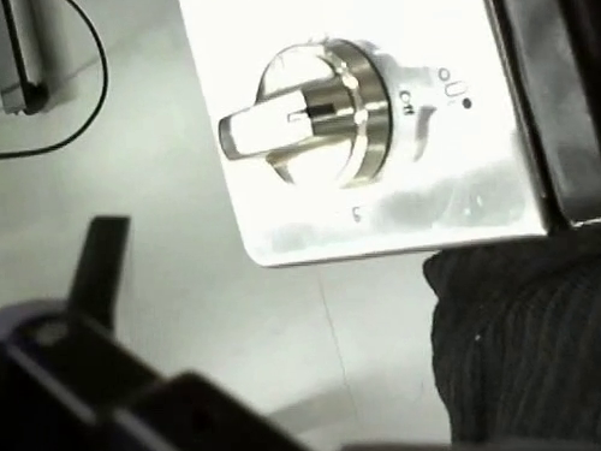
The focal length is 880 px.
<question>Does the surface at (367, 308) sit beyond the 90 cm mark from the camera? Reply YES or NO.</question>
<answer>YES</answer>
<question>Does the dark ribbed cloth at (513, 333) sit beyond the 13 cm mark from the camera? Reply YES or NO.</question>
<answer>YES</answer>
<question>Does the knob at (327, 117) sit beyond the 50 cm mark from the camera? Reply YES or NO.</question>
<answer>NO</answer>
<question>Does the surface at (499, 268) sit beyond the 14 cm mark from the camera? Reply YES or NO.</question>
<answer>YES</answer>
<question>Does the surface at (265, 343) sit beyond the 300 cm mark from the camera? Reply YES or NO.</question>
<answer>NO</answer>
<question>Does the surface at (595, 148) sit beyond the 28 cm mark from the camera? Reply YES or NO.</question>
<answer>NO</answer>
